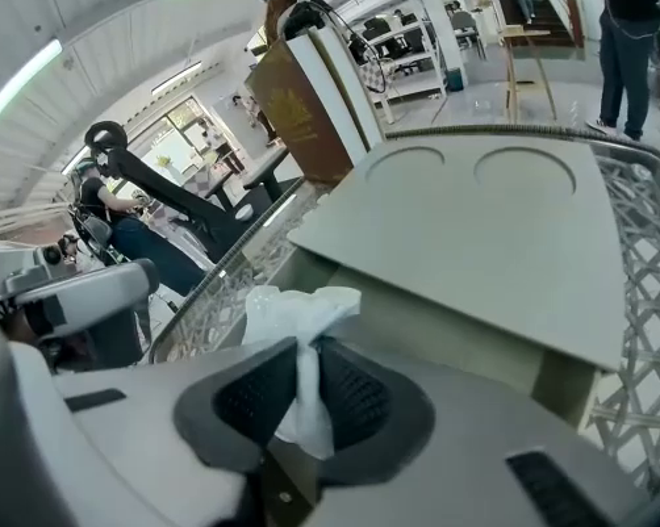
> What's the camera depth reading for the lid near (487, 225)?
4.3in
> Which is the closer of the two, the surface at (430, 159) or the surface at (262, 92)?
The surface at (430, 159)
> Estimate the distance between the camera and the surface at (351, 72).
8.1in
> Between the lid near (487, 225) and the surface at (333, 92), what's the distance?
9.3in
